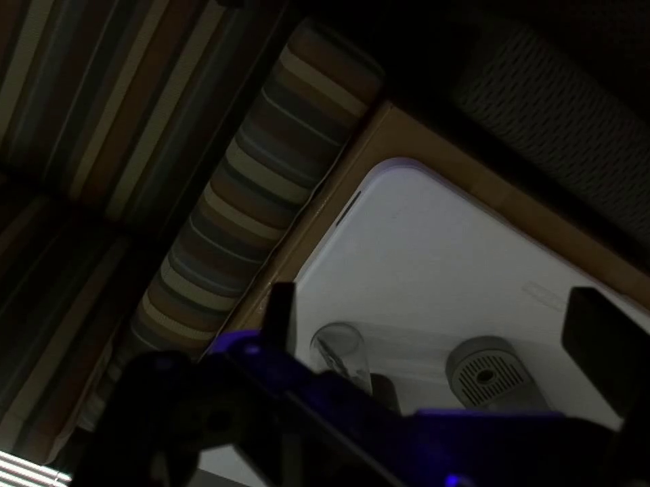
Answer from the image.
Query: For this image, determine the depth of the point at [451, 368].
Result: 709 mm.
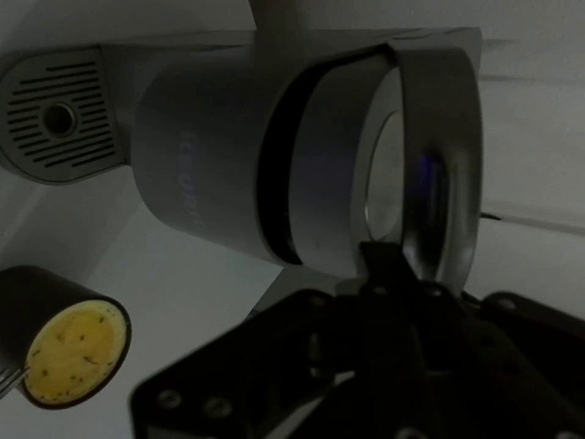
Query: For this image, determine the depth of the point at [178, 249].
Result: 513 mm.
